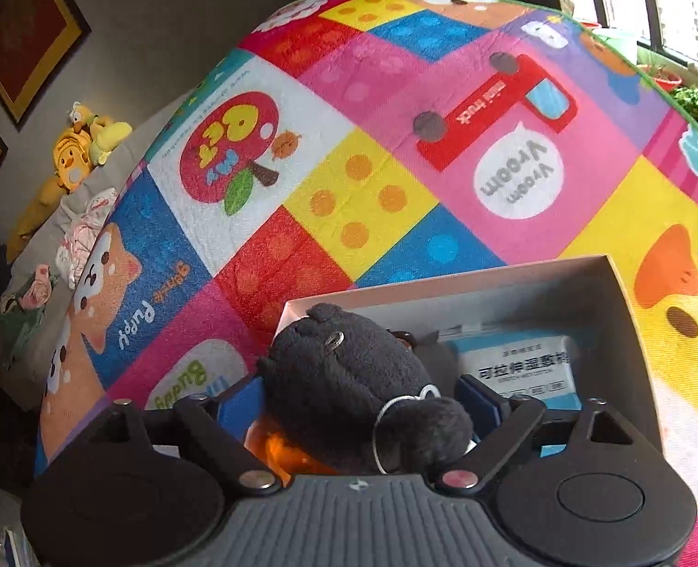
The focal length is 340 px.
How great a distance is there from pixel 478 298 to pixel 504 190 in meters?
0.126

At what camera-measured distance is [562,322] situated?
0.551 feet

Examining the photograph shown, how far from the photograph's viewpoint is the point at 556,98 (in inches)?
9.55

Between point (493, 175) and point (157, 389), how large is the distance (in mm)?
374

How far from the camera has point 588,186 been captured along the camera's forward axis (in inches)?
9.34

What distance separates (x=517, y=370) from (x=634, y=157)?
10.15 inches

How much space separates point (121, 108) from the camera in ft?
3.253

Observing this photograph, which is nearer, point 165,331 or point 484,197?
point 484,197

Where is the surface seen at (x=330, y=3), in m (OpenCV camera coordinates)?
(-0.028, -0.384, 0.357)

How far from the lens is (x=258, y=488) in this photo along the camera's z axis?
52mm

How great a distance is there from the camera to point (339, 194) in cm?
28.9

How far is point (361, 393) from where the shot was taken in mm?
111

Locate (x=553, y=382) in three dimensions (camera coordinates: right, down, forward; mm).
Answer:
(94, 45, 135)

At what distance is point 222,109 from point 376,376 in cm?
36.1

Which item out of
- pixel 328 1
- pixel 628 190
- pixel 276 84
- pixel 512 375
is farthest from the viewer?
pixel 328 1

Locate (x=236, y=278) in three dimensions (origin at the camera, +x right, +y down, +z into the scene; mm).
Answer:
(-104, -5, 308)

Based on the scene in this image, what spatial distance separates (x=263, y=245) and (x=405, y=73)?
0.210m

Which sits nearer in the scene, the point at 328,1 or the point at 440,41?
the point at 440,41

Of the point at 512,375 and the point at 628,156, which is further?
the point at 628,156

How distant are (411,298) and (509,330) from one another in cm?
6.0

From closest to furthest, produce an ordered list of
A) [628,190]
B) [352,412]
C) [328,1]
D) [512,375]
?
1. [352,412]
2. [512,375]
3. [628,190]
4. [328,1]

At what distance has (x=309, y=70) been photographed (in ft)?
1.023

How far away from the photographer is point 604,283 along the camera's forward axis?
14.6 cm
